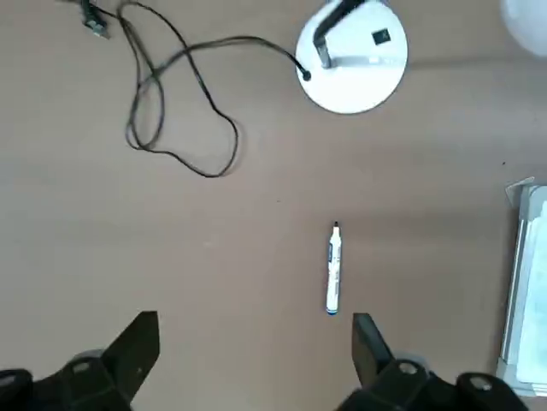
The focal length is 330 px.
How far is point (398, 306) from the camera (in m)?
0.47
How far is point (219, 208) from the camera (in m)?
0.48
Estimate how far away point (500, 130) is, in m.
0.42
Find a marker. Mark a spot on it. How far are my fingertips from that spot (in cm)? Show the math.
Where the fingertips would meet: at (257, 318), depth ≈ 15.6 cm
Marker: at (332, 270), depth ≈ 47.0 cm
Forward = object depth - fingertip depth = 47.0 - 15.6 = 31.4 cm
Right of the fingertips ≈ 9.0 cm
Down from the fingertips ≈ 3.4 cm
Distance = sqrt(forward^2 + right^2 + down^2) = sqrt(31.4^2 + 9.0^2 + 3.4^2) = 32.8 cm
